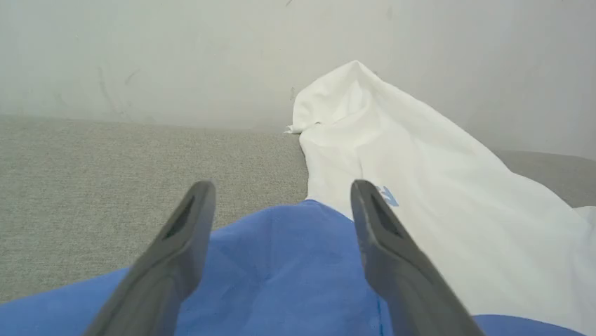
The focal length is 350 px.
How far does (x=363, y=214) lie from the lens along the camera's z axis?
9.4 centimetres

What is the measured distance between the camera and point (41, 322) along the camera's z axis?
0.143 meters

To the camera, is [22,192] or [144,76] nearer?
[22,192]

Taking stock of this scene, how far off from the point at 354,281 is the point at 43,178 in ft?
0.752

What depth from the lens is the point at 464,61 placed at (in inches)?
21.75

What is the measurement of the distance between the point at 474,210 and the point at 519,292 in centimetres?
8.8

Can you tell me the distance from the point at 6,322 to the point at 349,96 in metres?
0.360

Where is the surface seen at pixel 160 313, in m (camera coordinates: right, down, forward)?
(-0.026, 0.028, 0.068)

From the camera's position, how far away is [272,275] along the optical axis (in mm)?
201

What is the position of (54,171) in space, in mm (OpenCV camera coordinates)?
(-184, 3, 258)

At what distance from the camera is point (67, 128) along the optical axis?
31.6 centimetres

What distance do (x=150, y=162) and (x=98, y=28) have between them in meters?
0.245

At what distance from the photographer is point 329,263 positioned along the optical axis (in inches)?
8.43

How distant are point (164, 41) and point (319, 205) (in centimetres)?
32.9

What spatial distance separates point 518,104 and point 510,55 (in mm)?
114

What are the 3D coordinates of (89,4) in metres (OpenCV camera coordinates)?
(-0.252, -0.196, 0.396)

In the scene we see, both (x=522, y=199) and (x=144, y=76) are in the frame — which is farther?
(x=144, y=76)

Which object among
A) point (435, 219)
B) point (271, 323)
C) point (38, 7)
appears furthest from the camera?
point (38, 7)

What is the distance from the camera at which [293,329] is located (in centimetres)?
17.9

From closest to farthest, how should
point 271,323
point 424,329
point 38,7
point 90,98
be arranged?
1. point 424,329
2. point 271,323
3. point 38,7
4. point 90,98

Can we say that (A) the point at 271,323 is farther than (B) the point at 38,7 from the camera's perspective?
No

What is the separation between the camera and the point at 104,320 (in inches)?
2.48

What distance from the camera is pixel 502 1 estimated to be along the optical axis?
1.636ft
